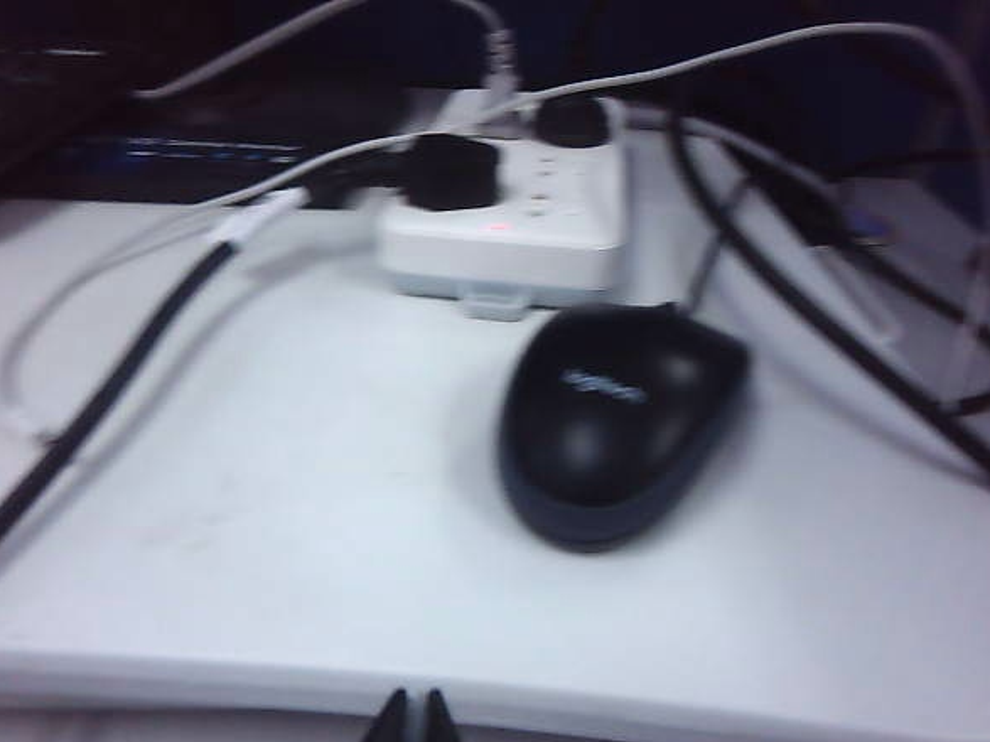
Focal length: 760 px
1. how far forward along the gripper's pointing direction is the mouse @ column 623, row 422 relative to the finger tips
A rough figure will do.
That'd be 10 cm.
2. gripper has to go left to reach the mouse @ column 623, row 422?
Nope.
